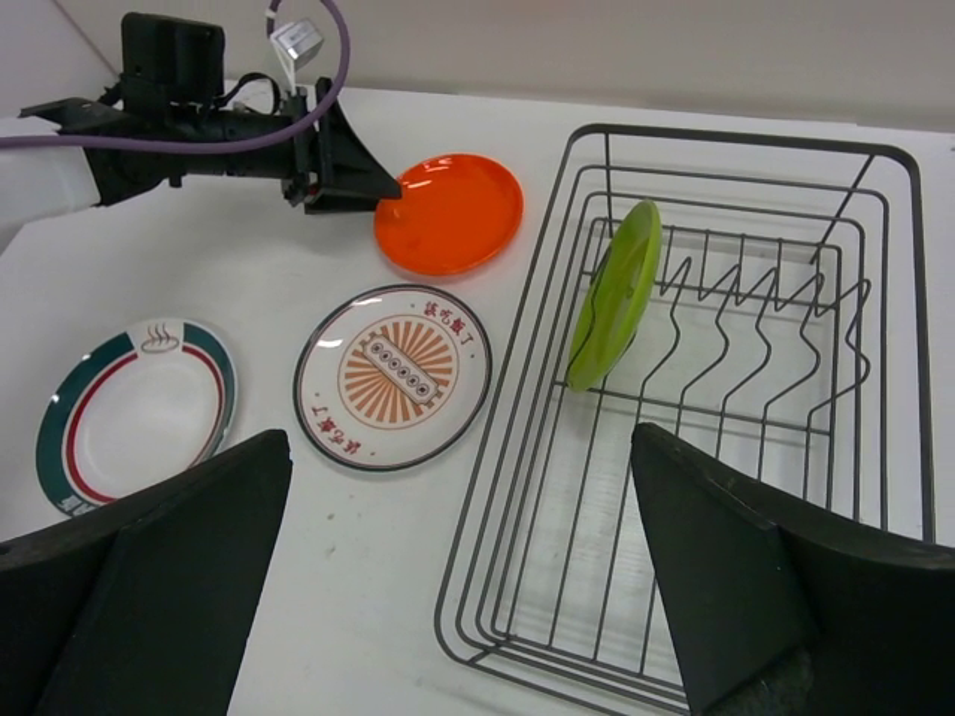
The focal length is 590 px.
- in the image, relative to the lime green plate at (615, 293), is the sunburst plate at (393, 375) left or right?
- Left
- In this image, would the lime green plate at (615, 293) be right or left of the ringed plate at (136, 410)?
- Right
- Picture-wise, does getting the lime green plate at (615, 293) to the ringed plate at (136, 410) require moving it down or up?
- Down
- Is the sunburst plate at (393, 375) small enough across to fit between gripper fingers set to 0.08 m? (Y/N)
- N
